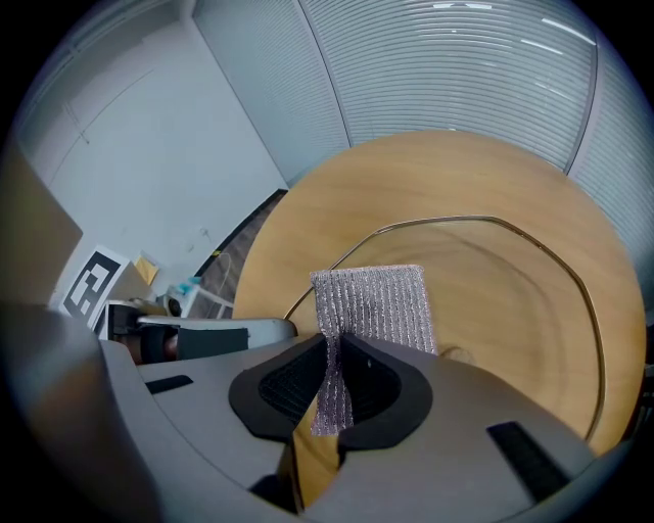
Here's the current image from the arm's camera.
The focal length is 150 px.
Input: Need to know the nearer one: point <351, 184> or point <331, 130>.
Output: Point <351, 184>
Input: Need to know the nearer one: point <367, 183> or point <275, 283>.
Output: Point <275, 283>
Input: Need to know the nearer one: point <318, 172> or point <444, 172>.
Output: Point <444, 172>
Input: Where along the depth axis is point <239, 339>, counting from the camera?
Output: 86 mm
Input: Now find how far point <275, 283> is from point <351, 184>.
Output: 263 mm
